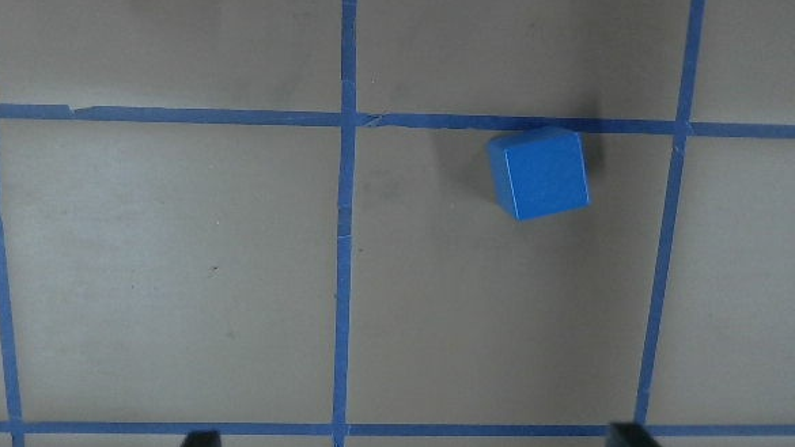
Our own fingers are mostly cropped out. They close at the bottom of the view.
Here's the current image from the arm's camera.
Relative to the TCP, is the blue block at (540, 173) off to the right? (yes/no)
Yes
